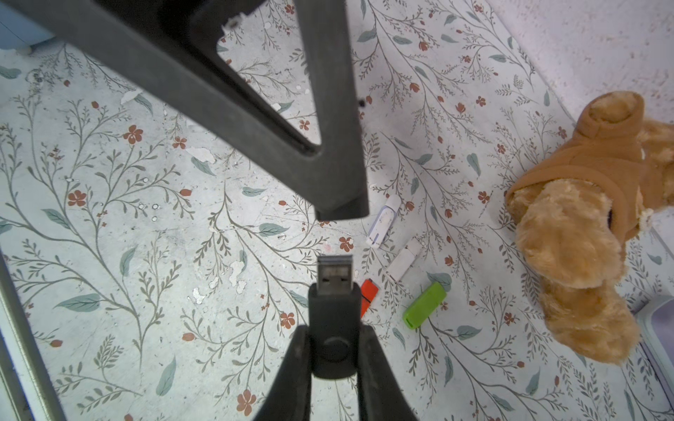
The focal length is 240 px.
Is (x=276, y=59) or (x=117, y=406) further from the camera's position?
(x=276, y=59)

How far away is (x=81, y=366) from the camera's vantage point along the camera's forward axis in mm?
203

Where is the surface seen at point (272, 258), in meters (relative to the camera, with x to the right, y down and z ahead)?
(-0.065, 0.052, 0.251)

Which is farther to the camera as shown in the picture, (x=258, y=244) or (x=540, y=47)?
(x=540, y=47)

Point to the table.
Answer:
(109, 236)

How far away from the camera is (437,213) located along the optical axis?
30.0 cm

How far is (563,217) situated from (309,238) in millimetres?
233

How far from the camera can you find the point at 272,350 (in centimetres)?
23.2

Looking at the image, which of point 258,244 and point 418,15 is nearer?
point 258,244

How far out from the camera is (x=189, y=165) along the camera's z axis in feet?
0.84

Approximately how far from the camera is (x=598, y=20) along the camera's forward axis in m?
0.34

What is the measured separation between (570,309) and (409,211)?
17.5cm

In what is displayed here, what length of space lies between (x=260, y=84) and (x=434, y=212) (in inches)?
10.42

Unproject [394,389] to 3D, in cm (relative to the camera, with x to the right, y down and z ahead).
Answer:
(1.6, 4.6, 6.3)

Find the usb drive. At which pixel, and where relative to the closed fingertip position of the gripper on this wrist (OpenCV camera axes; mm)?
(333, 313), offset (-1, -13, -7)

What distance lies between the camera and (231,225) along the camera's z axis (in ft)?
0.82

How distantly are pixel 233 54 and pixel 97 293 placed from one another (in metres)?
0.28

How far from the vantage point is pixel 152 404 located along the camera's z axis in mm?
206

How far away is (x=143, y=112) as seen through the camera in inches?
10.23
